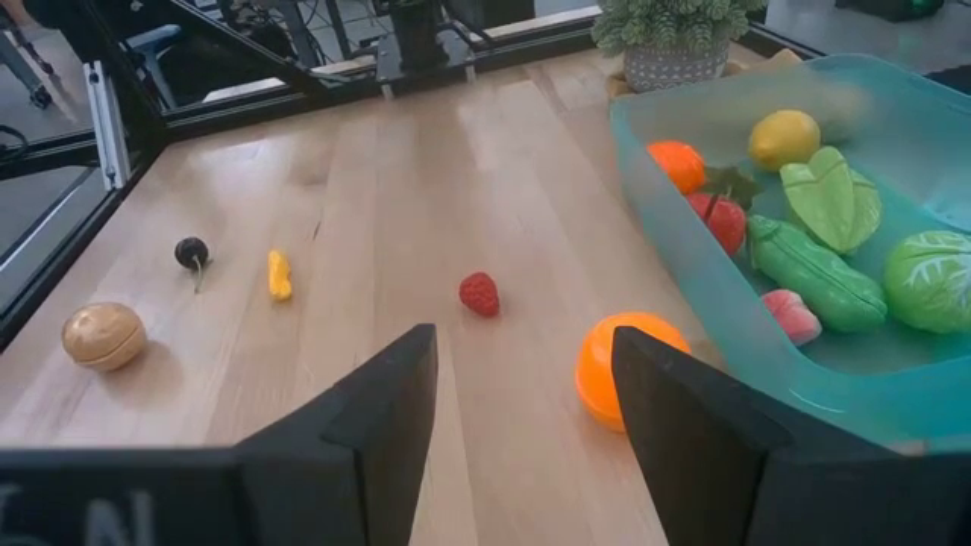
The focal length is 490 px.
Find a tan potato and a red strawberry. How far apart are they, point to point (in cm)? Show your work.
Tan potato: at (102, 332), depth ≈ 30.5 cm
Red strawberry: at (477, 288), depth ≈ 30.4 cm
Gap in the image plane ≈ 23.8 cm
Depth gap = 30.5 - 30.4 = 0.1 cm
Total distance = sqrt(gap in the image plane^2 + depth gap^2) = sqrt(23.8^2 + 0.1^2) = 23.8 cm
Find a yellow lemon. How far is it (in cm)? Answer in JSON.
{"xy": [783, 143], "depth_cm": 33.9}
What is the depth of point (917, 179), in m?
0.326
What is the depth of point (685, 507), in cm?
7.7
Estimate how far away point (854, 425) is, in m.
0.191
